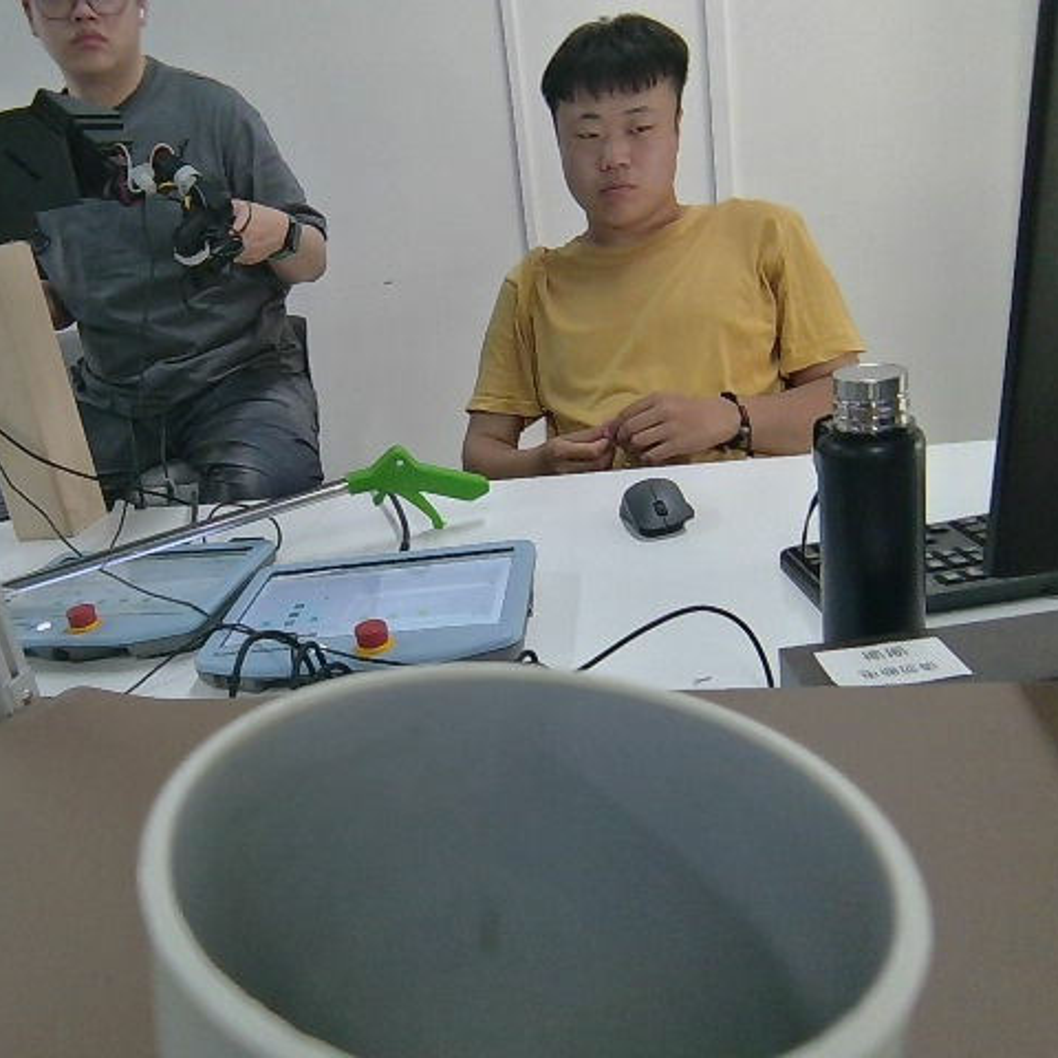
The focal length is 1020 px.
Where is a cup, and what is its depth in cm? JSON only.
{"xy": [486, 858], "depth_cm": 15.2}
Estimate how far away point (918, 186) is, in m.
2.22
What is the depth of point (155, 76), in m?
1.66
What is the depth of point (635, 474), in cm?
125.6
